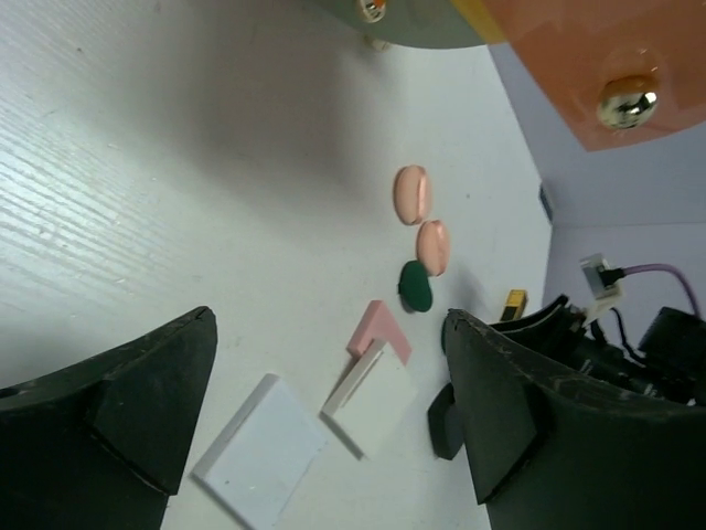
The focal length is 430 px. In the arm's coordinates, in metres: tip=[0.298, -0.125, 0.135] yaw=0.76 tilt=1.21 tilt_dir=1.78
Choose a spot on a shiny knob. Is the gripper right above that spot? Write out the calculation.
Shiny knob: at (629, 99)
Going straight down, the gripper lands at: (142, 307)
Gap right in the image ≈ 0.095 m
Gap up in the image ≈ 0.089 m
Image right, in the arm's axes = (cos(yaw), sin(yaw)) = (cos(0.76), sin(0.76)) = (0.725, 0.689)
Image up, in the arm's axes = (-sin(yaw), cos(yaw)) = (-0.689, 0.725)
Move = gap right · image right + gap up · image up = 0.095 · (0.725, 0.689) + 0.089 · (-0.689, 0.725) = (0.008, 0.130) m
Goal = tip + move = (0.298, -0.125) + (0.008, 0.130) = (0.306, 0.005) m
Distance to move = √(0.008² + 0.130²) = 0.130 m
Lined up (within 0.02 m)? 0.130 ≥ 0.02, so no
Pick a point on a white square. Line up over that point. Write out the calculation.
White square: at (256, 463)
Going straight down, the gripper lands at: (142, 307)
Gap right in the image ≈ 0.068 m
Gap up in the image ≈ -0.099 m
Image right, in the arm's axes = (cos(yaw), sin(yaw)) = (cos(0.76), sin(0.76)) = (0.725, 0.689)
Image up, in the arm's axes = (-sin(yaw), cos(yaw)) = (-0.689, 0.725)
Move = gap right · image right + gap up · image up = 0.068 · (0.725, 0.689) + (-0.099) · (-0.689, 0.725) = (0.118, -0.025) m
Goal = tip + move = (0.298, -0.125) + (0.118, -0.025) = (0.416, -0.150) m
Distance to move = √(0.118² + (-0.025)²) = 0.121 m
Already lined up (within 0.02 m)? 0.121 ≥ 0.02, so no
